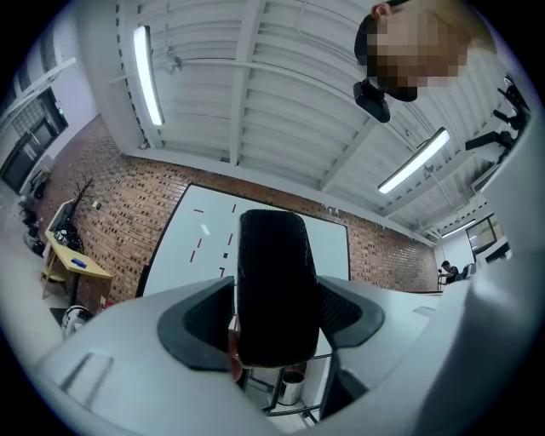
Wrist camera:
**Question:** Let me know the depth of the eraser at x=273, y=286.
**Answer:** 8.8 cm

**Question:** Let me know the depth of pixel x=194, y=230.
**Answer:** 65.0 cm

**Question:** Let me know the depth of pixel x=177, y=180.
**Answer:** 155.6 cm

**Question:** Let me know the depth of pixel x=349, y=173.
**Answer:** 188.2 cm

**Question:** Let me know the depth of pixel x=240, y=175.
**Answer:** 186.0 cm

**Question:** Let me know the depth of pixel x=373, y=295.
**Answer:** 6.0 cm

